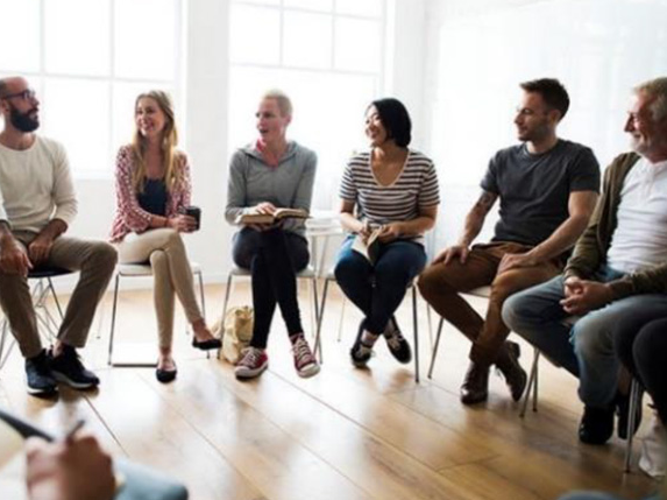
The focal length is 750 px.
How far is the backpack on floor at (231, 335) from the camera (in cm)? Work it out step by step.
Edges: (234, 306), (233, 366)
Physical size ≈ 27.0 cm
Apparent size = sqrt((234 - 233)^2 + (366 - 306)^2) = 60 px
Depth = focal length * physical size / apparent size = 750 * 27.0 / 60 = 337.5 cm
